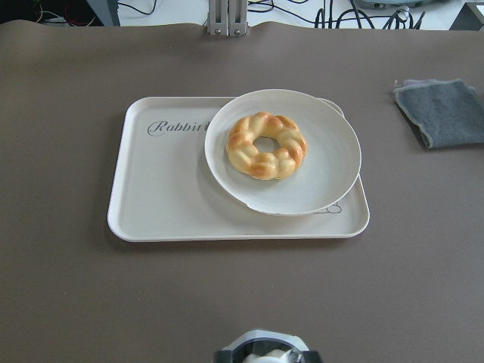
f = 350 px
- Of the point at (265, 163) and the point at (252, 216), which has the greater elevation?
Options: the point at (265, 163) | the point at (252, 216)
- the point at (265, 163)
